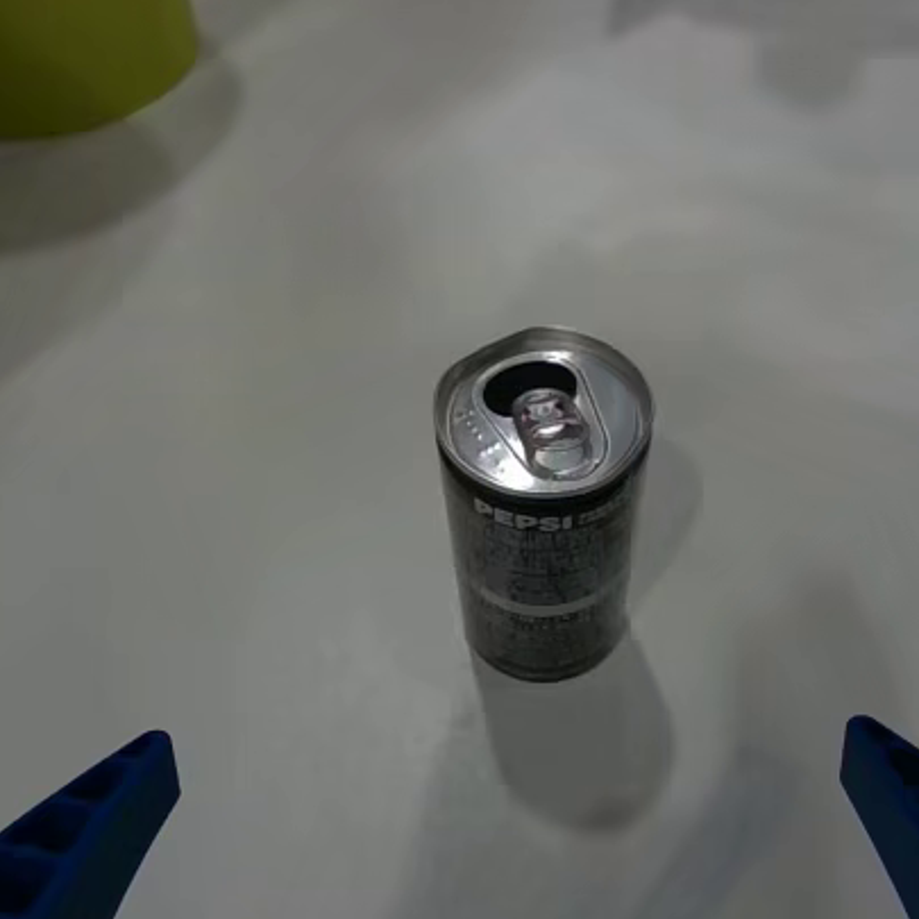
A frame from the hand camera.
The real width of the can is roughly 5 centimetres.
